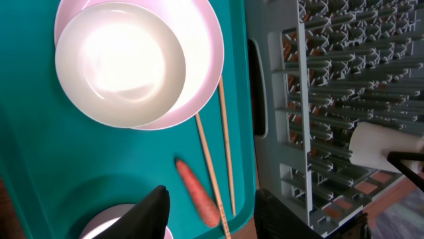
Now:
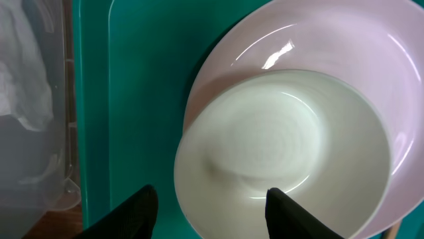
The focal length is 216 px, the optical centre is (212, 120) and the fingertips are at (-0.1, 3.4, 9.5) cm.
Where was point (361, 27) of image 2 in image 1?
out of view
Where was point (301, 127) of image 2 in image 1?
[147, 47]
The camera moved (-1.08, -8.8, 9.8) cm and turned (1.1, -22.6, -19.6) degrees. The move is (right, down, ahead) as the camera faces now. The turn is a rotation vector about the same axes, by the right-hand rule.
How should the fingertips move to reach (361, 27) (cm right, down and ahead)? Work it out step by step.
Same point in image 1: out of view, so can't triangulate
Depth: about 13.5 cm
Right of the camera = (x - centre x) * depth / focal length = (361 - 212) * 13.5 / 216 = 9.3 cm
Down from the camera = (y - centre y) * depth / focal length = (27 - 120) * 13.5 / 216 = -5.8 cm
Offset = (right, down, depth) - fingertips = (9.3, -5.8, 13.5) - (-0.1, 3.4, 9.5) = (9.4, -9.2, 4.0) cm
Is that point where the fingertips would close? no
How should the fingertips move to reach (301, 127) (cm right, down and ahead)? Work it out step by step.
Same point in image 1: (147, 47)
Lens distortion: small
With the camera's turn undone = (147, 47) rotated by (-1.1, 22.6, 19.6) degrees = (259, 50)
Disparity in y = 50 - 127 = -77 px
Pixels from centre = 50 - 120 = -70 px
Depth = (focal length * move down - pixels from centre * move ahead) / disparity = (216 * (-8.8) - (-70) * 9.8) / (-77) = (-1900.8 - (-686)) / (-77) = -1214.8 / (-77) = 15.8 cm
Right of the camera = (x - centre x) * depth / focal length = (301 - 212) * 15.8 / 216 = 6.5 cm
Down from the camera = (y - centre y) * depth / focal length = (127 - 120) * 15.8 / 216 = 0.5 cm
Offset = (right, down, depth) - fingertips = (6.5, 0.5, 15.8) - (-0.1, 3.4, 9.5) = (6.6, -2.9, 6.3) cm
Is that point where the fingertips would close? no
